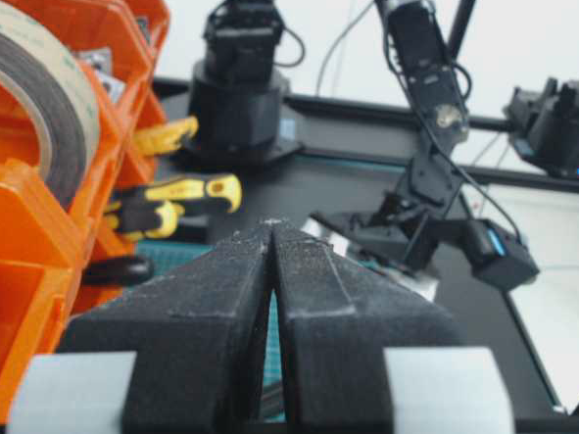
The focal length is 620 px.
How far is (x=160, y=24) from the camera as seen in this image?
0.568 meters

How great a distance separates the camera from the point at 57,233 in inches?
10.40

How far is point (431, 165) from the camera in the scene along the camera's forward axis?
0.571 meters

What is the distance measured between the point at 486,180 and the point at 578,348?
103.8 centimetres

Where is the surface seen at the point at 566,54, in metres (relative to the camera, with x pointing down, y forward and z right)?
(-0.468, 1.787, 0.798)

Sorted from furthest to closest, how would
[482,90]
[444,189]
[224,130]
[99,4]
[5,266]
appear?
[482,90] → [224,130] → [444,189] → [99,4] → [5,266]

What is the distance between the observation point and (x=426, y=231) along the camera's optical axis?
52.2 cm

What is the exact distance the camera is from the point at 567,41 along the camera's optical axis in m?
1.762

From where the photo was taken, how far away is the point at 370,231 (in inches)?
21.57

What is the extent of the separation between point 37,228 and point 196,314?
21.5 centimetres

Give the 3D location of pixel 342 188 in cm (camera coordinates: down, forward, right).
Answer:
(-3.5, 77.5, 6.6)

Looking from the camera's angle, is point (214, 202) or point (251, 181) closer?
point (214, 202)

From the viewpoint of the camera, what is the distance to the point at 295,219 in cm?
70.3

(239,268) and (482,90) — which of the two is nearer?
(239,268)

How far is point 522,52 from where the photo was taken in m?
1.766

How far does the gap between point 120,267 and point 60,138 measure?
0.110 metres

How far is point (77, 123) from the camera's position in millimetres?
298

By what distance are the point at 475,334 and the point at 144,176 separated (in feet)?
1.128

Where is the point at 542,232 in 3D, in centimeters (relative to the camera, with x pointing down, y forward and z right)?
(5.1, 205.2, 83.0)

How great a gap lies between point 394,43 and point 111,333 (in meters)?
0.527

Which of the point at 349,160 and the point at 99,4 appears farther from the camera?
the point at 349,160

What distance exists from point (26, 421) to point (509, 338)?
1.987 feet

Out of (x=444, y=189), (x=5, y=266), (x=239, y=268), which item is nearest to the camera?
(x=239, y=268)
